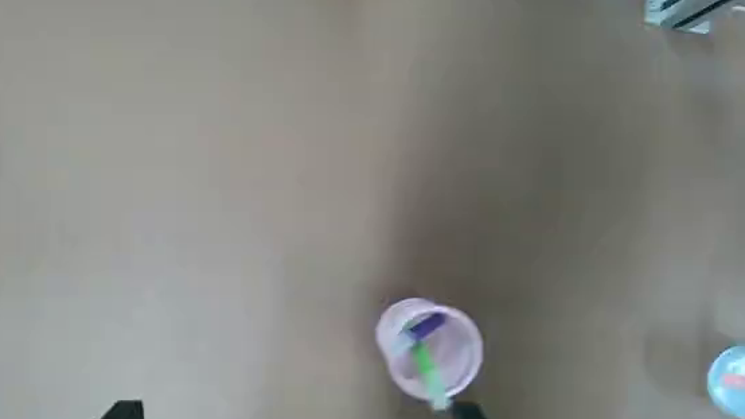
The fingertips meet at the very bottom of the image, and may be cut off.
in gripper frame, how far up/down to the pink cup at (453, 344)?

down 107 mm

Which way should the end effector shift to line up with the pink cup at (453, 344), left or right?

right

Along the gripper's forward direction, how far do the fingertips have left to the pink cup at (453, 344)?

383 mm

